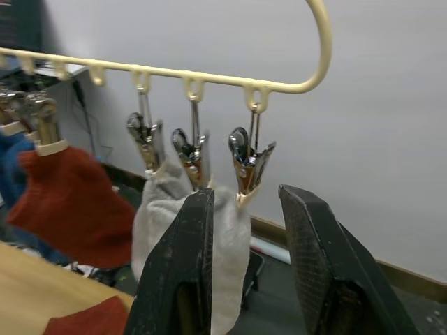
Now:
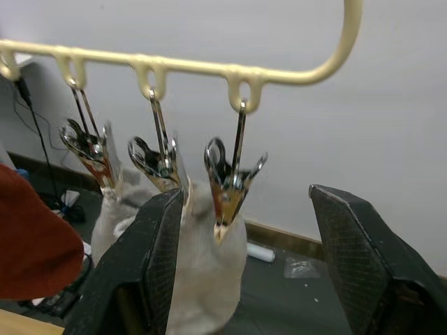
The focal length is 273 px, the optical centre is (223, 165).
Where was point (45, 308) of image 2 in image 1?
hidden
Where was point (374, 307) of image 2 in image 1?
on the gripper
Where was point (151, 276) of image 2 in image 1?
on the gripper
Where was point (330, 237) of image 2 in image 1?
on the gripper
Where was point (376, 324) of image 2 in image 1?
on the gripper
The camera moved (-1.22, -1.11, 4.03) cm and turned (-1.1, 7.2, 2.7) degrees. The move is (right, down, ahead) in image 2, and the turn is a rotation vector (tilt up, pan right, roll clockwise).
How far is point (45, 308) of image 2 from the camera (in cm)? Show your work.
In image 1: hidden, so can't triangulate
Estimated depth ≈ 92.3 cm
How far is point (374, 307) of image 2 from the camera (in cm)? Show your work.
In image 1: it moves with the camera, so can't triangulate
Estimated depth ≈ 6.4 cm
